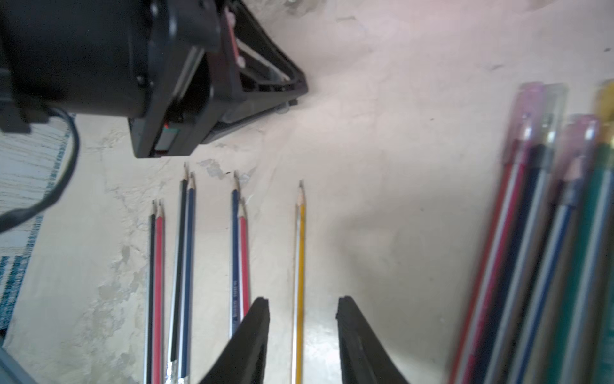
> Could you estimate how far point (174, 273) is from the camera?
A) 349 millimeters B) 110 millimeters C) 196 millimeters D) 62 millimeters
C)
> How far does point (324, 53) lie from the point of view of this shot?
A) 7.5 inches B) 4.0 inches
A)
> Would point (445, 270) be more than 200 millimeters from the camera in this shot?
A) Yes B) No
B)
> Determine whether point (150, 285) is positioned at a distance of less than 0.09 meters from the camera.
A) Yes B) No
B)
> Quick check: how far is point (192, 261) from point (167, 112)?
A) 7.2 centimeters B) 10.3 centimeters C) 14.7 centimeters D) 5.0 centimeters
C)
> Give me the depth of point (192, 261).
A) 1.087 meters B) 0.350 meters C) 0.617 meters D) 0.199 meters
D)
